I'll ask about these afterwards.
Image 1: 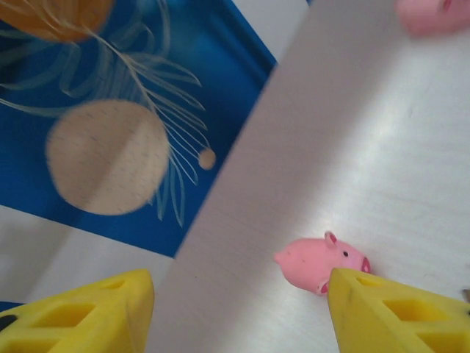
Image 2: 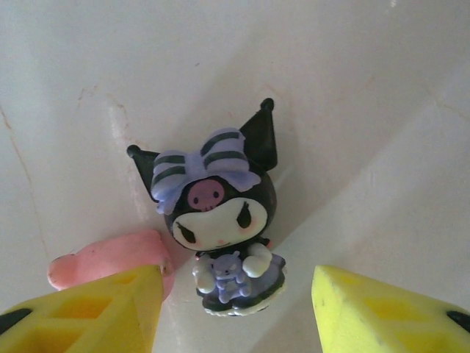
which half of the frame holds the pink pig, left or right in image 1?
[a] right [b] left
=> a
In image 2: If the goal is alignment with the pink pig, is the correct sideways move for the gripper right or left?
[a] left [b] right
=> a
